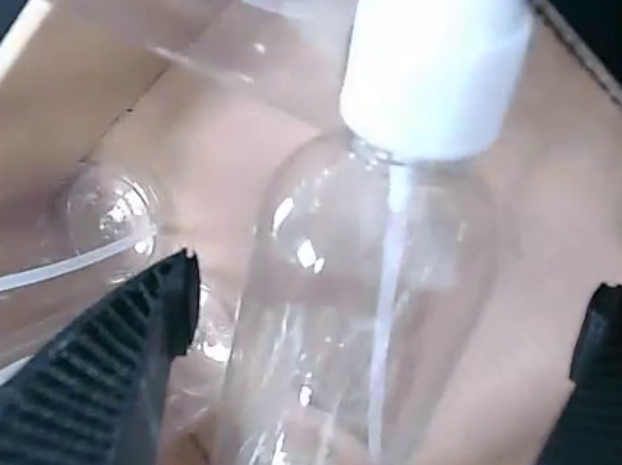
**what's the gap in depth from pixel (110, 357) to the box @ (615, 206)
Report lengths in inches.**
1.4 inches

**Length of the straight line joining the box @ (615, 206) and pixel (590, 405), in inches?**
2.3 inches

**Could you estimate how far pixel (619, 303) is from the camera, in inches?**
4.4 inches

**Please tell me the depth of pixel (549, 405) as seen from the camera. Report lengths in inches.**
5.9 inches

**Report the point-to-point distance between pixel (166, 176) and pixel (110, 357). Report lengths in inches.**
3.4 inches

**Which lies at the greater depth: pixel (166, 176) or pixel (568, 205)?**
pixel (166, 176)

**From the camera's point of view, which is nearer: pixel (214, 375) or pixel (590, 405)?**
pixel (590, 405)

